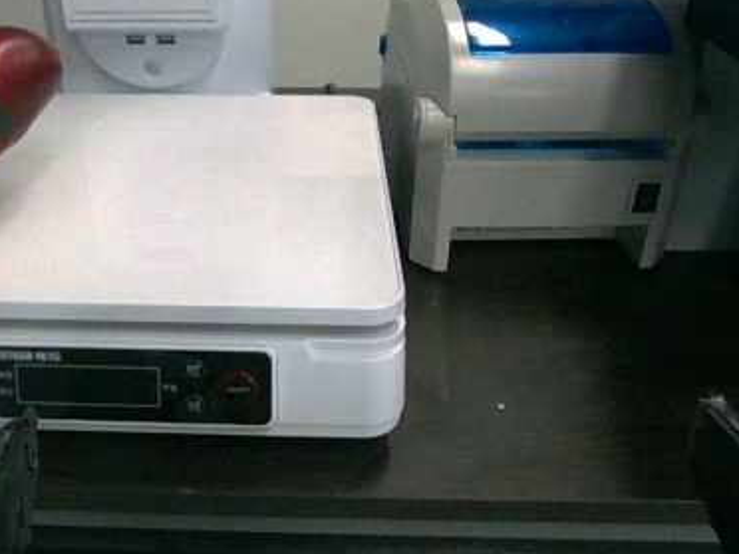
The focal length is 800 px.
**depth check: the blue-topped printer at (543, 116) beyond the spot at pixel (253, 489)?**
yes

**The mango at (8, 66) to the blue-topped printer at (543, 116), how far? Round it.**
about 12 inches

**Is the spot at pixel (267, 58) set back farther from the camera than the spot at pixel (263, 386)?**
yes

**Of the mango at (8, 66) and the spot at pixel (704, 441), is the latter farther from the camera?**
no

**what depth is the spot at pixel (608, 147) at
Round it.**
about 21 inches

